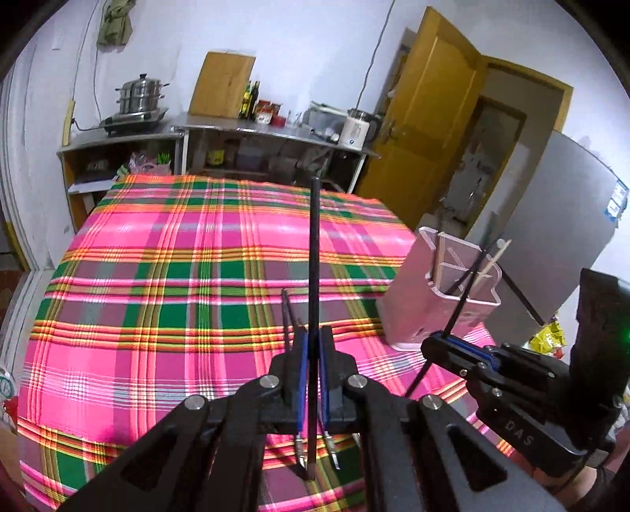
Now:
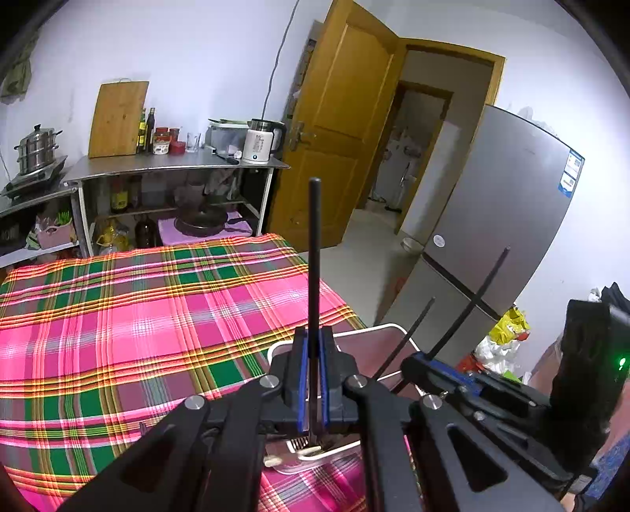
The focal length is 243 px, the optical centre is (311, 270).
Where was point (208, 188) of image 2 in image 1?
[301, 163]
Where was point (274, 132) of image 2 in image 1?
[370, 123]
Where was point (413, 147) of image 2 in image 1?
[486, 164]
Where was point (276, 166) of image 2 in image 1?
[368, 154]
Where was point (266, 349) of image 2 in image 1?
[382, 267]
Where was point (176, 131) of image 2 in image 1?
[277, 106]
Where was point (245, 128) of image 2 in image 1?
[343, 116]
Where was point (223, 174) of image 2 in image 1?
[318, 152]
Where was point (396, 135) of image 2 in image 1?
[472, 148]
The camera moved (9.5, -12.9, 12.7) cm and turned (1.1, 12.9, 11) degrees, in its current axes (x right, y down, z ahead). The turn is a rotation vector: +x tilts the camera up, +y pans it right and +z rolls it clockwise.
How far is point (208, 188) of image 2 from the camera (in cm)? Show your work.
Match in image 1: (301, 163)
Lens distortion: too large to triangulate
Depth by eye ≈ 134.7 cm
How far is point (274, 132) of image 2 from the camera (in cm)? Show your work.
Match in image 1: (370, 123)
Lens distortion: too large to triangulate
Depth by eye ≈ 110.8 cm
